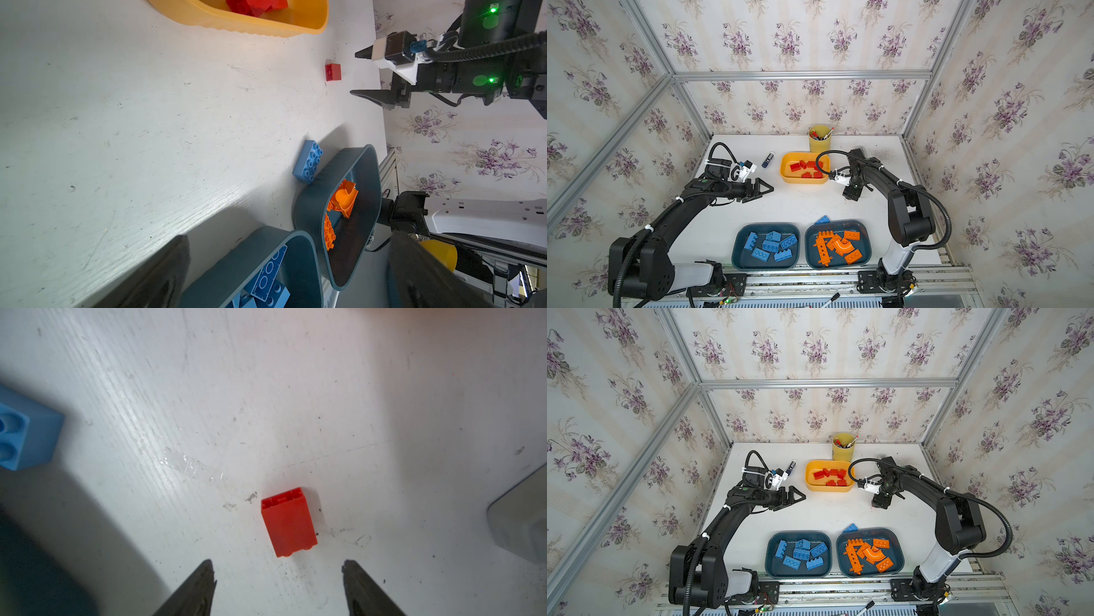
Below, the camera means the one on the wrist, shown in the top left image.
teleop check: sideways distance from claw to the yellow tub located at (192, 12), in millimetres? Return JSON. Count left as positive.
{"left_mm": 81}
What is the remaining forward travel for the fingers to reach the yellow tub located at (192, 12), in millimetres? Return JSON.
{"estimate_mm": 135}
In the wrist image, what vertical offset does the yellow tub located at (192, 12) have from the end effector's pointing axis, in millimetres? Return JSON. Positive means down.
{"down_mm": -90}
